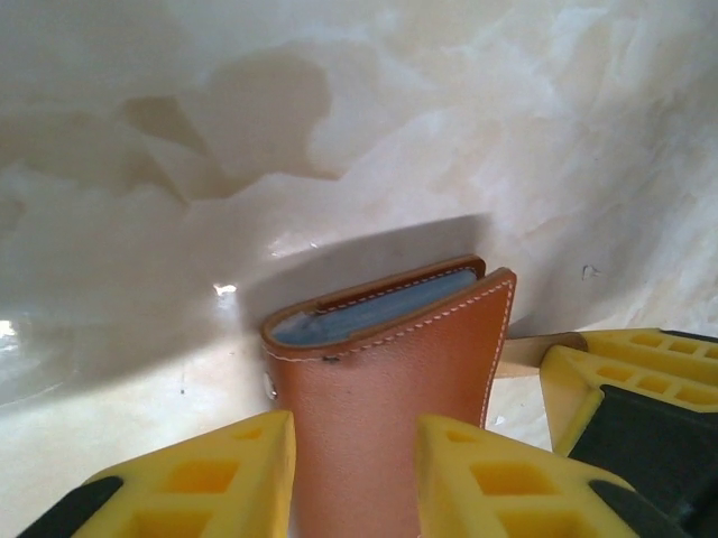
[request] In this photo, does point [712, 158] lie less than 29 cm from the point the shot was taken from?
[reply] Yes
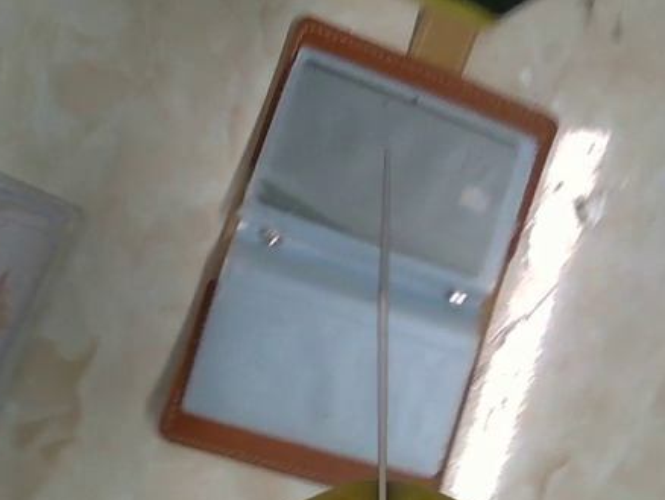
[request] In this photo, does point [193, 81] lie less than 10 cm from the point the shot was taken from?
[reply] No
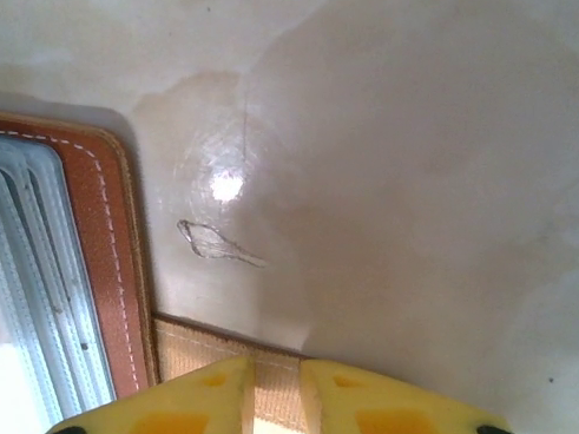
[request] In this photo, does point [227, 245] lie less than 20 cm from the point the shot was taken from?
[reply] Yes
